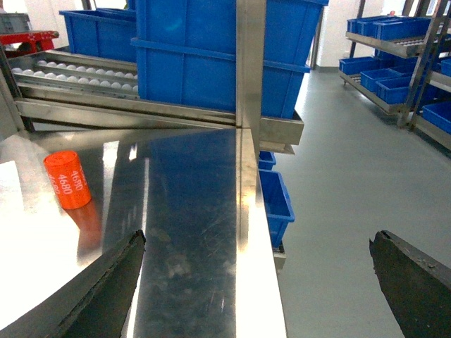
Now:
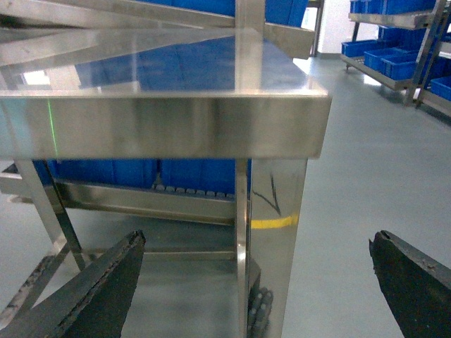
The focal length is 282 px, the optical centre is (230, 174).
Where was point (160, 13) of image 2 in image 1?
[171, 112]
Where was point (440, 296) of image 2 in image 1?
on the gripper
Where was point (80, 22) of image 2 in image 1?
[104, 122]
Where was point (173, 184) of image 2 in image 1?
hidden
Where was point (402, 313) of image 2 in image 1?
on the gripper
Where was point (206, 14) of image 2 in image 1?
[211, 112]
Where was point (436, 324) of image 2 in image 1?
on the gripper
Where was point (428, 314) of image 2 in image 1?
on the gripper
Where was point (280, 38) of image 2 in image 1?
[274, 128]
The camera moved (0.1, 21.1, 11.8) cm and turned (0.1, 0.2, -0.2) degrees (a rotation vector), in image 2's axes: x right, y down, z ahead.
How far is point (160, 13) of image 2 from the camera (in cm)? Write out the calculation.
Same point in image 1: (171, 112)
Lens distortion: small
With the camera's turn undone = (171, 112) rotated by (-0.1, -0.2, 0.2) degrees = (170, 112)
Parallax in y = 112 - 13 = 99 px
Pixels from centre = 112 - 174 = -62 px
Depth = (focal length × move down - pixels from centre × move ahead) / parallax = (282 × 21.1 - (-62) × 11.8) / 99 = (5950.2 - (-731.6)) / 99 = 6681.8 / 99 = 67.5 cm
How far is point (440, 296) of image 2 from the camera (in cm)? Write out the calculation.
Same point in image 1: it moves with the camera, so can't triangulate
Estimated depth ≈ 6.9 cm
